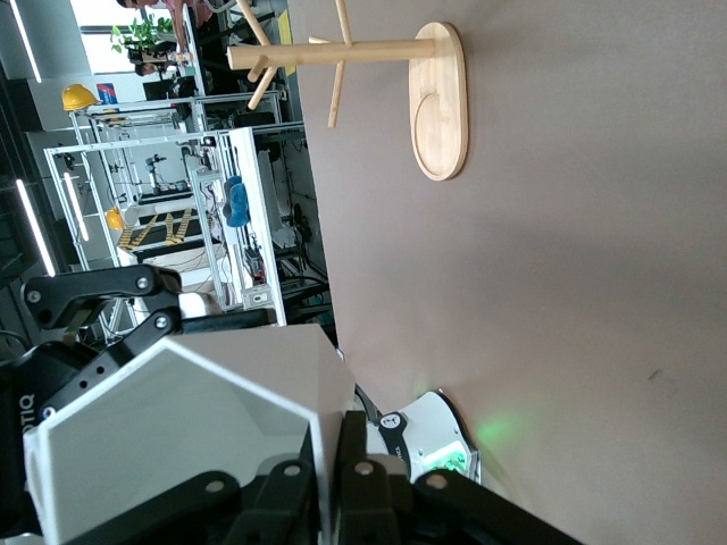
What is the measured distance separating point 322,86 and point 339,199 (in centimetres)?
28.6

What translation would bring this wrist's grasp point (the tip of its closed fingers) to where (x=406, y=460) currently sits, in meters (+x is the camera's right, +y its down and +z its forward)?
(0.082, 0.275, 0.623)

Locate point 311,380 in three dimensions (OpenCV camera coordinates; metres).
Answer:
(-0.020, 0.039, 0.160)

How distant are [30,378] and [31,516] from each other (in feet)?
0.219

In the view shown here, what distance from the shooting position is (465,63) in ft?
1.925

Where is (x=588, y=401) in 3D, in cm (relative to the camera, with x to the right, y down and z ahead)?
(26.8, 15.3, 52.5)

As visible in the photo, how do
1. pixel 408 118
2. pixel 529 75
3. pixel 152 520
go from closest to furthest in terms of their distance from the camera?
1. pixel 152 520
2. pixel 529 75
3. pixel 408 118

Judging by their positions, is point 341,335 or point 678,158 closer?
point 678,158

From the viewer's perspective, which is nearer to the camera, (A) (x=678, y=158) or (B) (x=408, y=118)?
(A) (x=678, y=158)

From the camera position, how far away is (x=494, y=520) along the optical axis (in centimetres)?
9.4

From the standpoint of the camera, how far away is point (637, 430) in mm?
468

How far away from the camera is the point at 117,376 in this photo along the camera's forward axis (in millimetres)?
155

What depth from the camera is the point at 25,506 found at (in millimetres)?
209

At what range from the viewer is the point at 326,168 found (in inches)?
48.42

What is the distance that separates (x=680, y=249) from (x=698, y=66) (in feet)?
0.483

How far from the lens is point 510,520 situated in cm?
9.4

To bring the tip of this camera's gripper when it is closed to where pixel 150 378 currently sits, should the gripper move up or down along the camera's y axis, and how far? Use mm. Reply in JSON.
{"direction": "up", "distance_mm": 22}

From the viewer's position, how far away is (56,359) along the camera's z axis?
9.38 inches

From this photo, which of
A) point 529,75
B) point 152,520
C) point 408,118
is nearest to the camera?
point 152,520

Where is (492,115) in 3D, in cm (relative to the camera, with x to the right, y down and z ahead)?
(16.2, -20.5, 56.3)

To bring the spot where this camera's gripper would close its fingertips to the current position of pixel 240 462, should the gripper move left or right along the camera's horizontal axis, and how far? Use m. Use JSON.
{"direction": "left", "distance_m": 0.044}

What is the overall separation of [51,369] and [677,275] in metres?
0.478

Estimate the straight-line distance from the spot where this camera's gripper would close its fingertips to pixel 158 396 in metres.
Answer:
0.069

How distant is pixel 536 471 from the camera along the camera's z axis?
2.136 ft

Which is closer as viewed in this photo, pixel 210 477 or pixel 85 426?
pixel 210 477

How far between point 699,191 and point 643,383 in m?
0.203

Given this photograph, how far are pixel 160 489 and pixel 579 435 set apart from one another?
1.731ft
